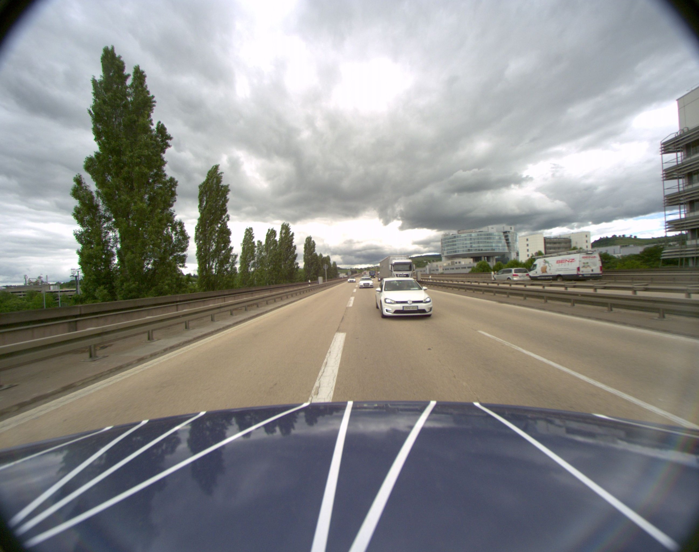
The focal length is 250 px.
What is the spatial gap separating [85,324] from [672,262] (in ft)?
244

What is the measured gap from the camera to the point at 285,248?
58.3 metres

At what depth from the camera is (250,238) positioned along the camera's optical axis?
39216mm

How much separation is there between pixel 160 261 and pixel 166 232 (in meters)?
2.30

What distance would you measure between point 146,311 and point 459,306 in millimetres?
12390

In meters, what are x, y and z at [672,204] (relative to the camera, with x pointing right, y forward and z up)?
(52.22, 39.89, 12.00)

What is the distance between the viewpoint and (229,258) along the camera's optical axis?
29.1 metres

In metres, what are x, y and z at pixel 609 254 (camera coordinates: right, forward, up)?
(20.40, 19.36, 1.95)

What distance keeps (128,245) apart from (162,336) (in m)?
14.7

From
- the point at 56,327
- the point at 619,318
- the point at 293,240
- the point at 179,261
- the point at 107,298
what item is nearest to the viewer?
the point at 56,327

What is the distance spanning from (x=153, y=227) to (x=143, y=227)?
67 cm

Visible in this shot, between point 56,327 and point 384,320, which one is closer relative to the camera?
point 56,327

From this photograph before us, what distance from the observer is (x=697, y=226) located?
3602 centimetres

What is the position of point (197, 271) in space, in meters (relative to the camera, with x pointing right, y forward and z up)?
(-17.67, 28.30, 0.88)

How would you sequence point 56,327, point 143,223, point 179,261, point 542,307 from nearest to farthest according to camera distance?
point 56,327
point 542,307
point 143,223
point 179,261

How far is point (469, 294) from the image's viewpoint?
1701cm

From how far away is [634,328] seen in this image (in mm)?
6355

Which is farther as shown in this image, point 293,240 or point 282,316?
point 293,240

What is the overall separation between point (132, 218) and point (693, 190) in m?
70.8

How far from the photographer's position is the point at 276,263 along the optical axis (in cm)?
4820

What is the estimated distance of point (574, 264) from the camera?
21.5 meters

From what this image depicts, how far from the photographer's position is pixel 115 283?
16952 mm

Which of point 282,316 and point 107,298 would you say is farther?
point 107,298
